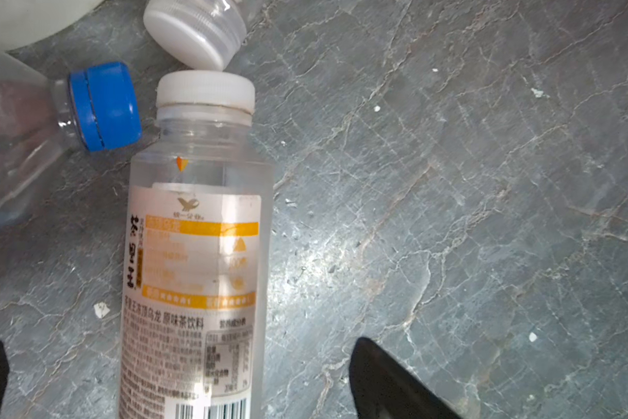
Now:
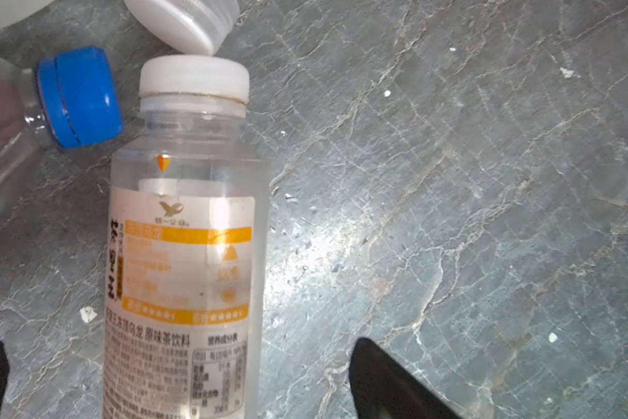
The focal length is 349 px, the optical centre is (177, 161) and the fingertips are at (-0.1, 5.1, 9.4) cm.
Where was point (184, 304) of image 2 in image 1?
[199, 290]
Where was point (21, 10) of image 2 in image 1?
[50, 28]
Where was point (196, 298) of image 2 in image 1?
[209, 285]
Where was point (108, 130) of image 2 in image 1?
[129, 136]
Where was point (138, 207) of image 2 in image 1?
[157, 202]
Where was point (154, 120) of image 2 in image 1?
[170, 128]
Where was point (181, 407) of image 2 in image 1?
[195, 385]
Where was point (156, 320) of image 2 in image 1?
[173, 304]
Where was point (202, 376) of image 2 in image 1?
[214, 357]
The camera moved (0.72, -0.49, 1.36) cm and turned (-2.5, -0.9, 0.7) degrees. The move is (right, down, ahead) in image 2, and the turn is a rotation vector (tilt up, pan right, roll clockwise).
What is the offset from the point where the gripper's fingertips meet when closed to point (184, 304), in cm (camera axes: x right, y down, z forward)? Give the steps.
Match in image 1: (199, 290)
Lens distortion: small
Without the rotation = (199, 290) rotated by (2.5, 0.9, -0.7) degrees = (206, 273)
Disparity in y = 273 − 304 = -31 px
Pixels from centre = 273 − 161 = 112 px
Depth = (focal length × move down − pixels from centre × move ahead) ÷ disparity = (349 × (-0.49) − 112 × 1.36) ÷ (-31) = (-171.01 − 152.32) ÷ (-31) = -323.33 ÷ (-31) = 10.4 cm
Right of the camera ≈ 0.2 cm
Down from the camera ≈ 4.0 cm
Offset = (right, down, depth) − fingertips = (0.2, 4.0, 10.4) − (-0.1, 5.1, 9.4) = (0.3, -1.1, 1.0) cm
If I closed now, would that point be between the fingertips? maybe
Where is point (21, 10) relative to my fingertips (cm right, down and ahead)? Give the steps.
Match in image 1: (50, 28)
Lens distortion: small
Without the rotation = (50, 28) rotated by (2.5, 0.9, -0.7) degrees = (52, 13)
Disparity in x = 52 − 21 = 31 px
Pixels from centre = 52 − 177 = -125 px
Depth = (focal length × move right − pixels from centre × move ahead) ÷ disparity = (349 × 0.72 − (-125) × 1.36) ÷ 31 = (251.28 − (-170)) ÷ 31 = 421.28 ÷ 31 = 13.6 cm
Right of the camera ≈ -6.1 cm
Down from the camera ≈ -5.5 cm
Offset = (right, down, depth) − fingertips = (-6.1, -5.5, 13.6) − (-0.1, 5.1, 9.4) = (-6.0, -10.6, 4.2) cm
If I closed now, would that point be between the fingertips? no
